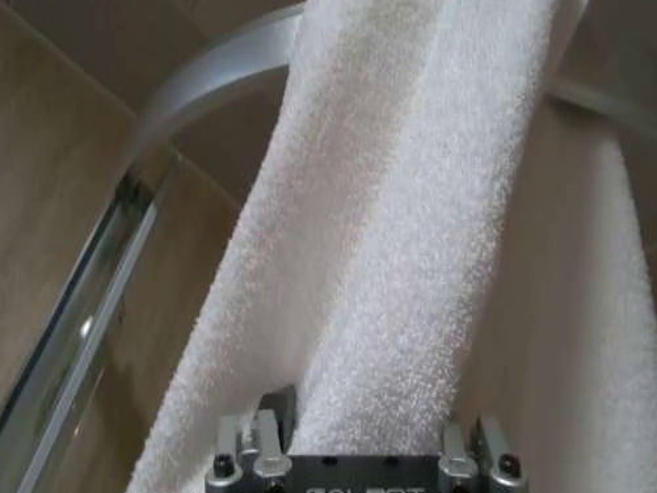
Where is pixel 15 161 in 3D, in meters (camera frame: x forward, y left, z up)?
(0.858, 0.625, 0.126)

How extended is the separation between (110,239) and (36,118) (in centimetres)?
60.6

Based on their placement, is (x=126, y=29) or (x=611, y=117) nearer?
(x=611, y=117)

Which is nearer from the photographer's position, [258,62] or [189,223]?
[258,62]

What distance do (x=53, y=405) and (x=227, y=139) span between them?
0.633 metres

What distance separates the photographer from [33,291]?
804 millimetres

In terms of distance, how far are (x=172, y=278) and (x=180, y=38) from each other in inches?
14.38

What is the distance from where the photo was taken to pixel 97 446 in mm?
750

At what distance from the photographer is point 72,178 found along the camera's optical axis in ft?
2.987

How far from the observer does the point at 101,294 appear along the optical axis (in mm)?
428

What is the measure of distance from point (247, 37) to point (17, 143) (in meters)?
0.747

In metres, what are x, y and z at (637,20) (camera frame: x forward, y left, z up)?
(0.616, -0.442, 0.242)

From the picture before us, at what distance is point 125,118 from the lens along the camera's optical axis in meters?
0.975

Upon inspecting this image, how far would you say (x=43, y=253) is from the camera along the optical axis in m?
0.835

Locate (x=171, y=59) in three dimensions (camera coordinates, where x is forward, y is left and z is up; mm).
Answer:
(860, 311, 278)

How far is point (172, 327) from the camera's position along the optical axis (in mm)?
892

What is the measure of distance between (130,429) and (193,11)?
0.587 metres

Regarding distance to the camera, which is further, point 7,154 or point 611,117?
point 7,154

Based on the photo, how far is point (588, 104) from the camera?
314mm

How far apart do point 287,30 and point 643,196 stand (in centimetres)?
74.6

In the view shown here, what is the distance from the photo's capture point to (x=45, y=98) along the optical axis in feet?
3.053
